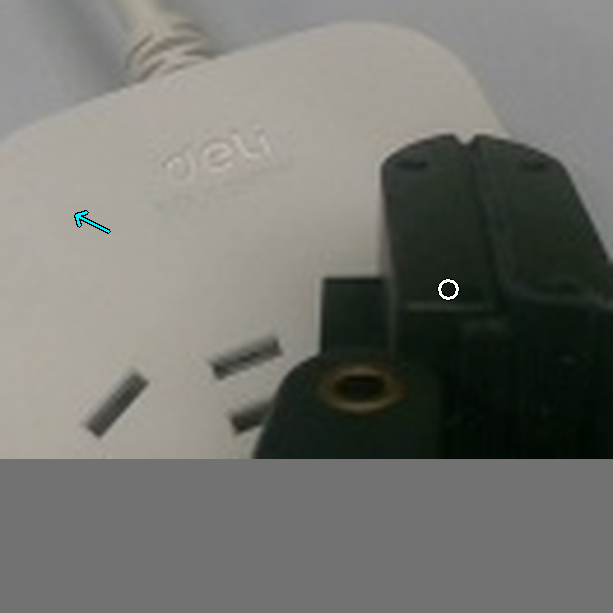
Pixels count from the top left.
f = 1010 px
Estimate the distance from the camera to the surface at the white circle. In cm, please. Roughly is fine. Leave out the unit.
8
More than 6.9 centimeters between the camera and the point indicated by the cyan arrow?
yes
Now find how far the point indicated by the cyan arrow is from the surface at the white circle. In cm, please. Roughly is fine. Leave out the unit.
6
